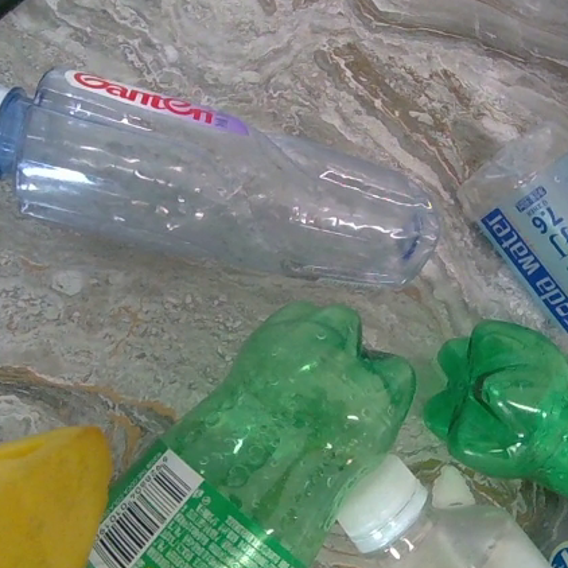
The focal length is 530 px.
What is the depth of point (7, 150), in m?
0.175
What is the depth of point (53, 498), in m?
0.079
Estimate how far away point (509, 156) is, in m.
0.262
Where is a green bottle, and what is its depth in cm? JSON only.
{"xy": [236, 495], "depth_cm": 14.0}
